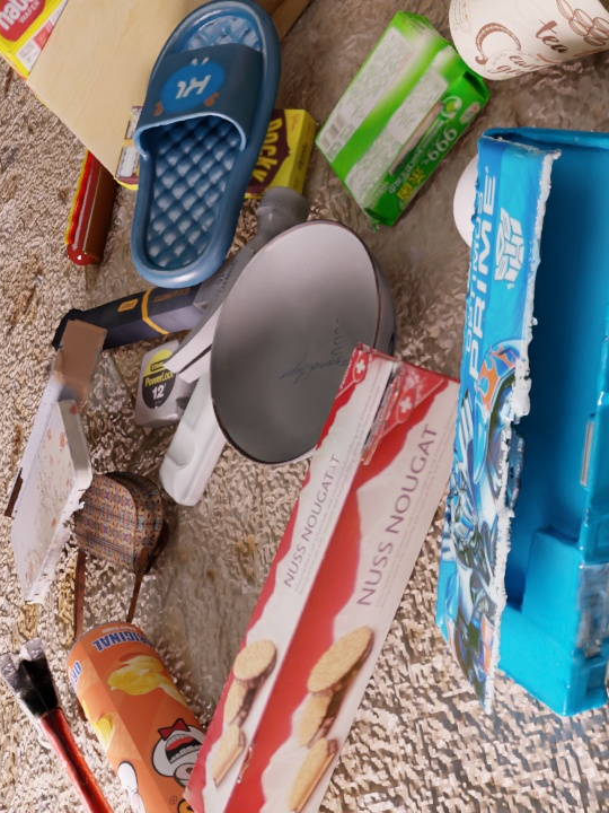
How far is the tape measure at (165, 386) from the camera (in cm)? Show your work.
Endpoints: (173, 340), (158, 427)
True size ≈ 6.9 cm
Size in pixels = √((173 - 158)² + (427 - 340)²) = 88 px
Focal length ≈ 1030 px
Depth = focal length · true size / size in pixels = 1030 · 6.9 / 88 = 80.8 cm
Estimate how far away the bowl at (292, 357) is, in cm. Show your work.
Endpoints: (370, 252), (223, 437)
True size ≈ 14.5 cm
Size in pixels = √((370 - 223)² + (437 - 252)²) = 236 px
Depth = focal length · true size / size in pixels = 1030 · 14.5 / 236 = 63.3 cm
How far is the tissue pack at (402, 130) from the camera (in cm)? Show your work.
Endpoints: (450, 43), (343, 185)
True size ≈ 11.1 cm
Size in pixels = √((450 - 343)² + (185 - 43)²) = 178 px
Depth = focal length · true size / size in pixels = 1030 · 11.1 / 178 = 64.2 cm
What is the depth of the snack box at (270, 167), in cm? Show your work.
Endpoints: (121, 153), (310, 155)
True size ≈ 14.0 cm
Size in pixels = √((310 - 121)² + (155 - 153)²) = 189 px
Depth = focal length · true size / size in pixels = 1030 · 14.0 / 189 = 76.3 cm
